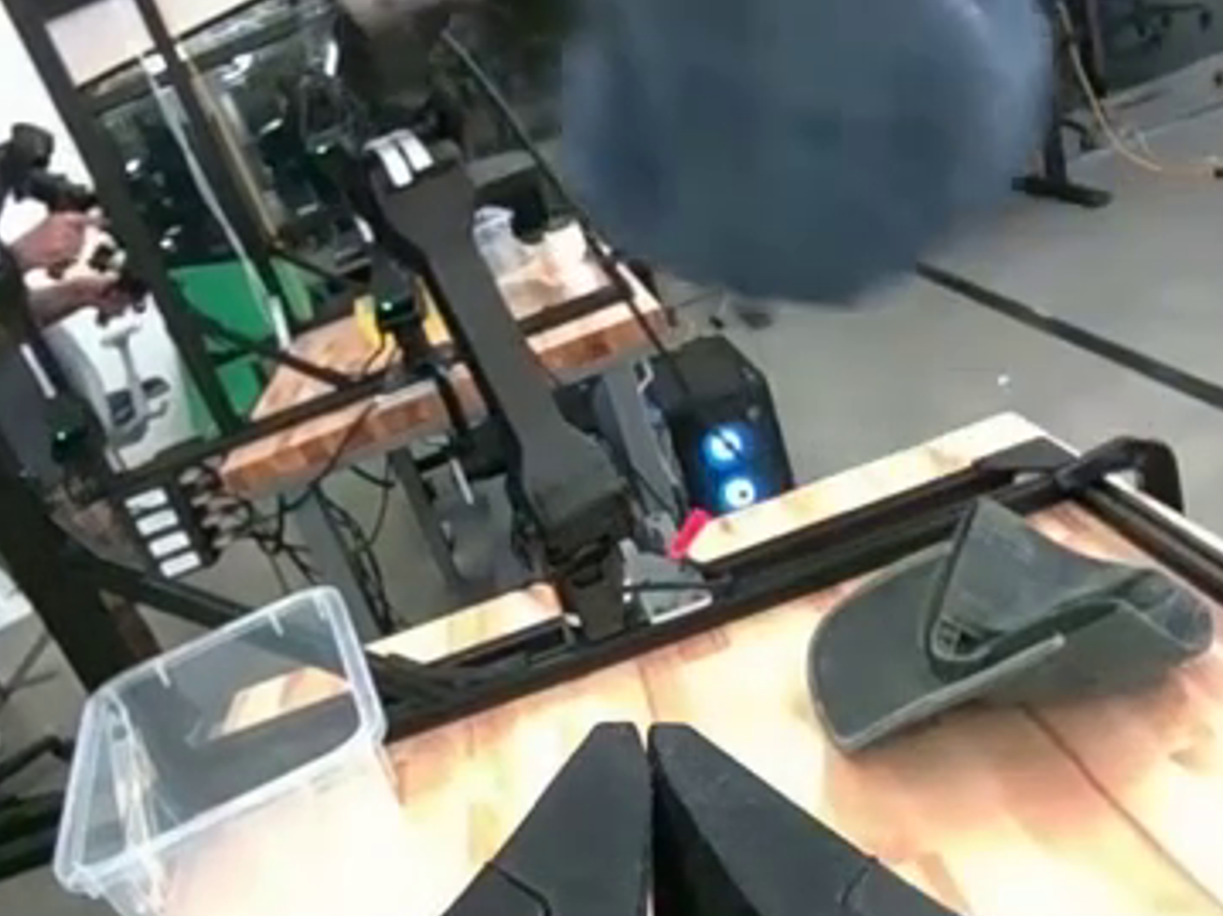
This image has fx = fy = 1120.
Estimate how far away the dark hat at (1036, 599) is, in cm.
67.1
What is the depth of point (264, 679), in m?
0.81
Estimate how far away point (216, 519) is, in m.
2.00
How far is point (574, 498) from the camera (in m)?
0.80
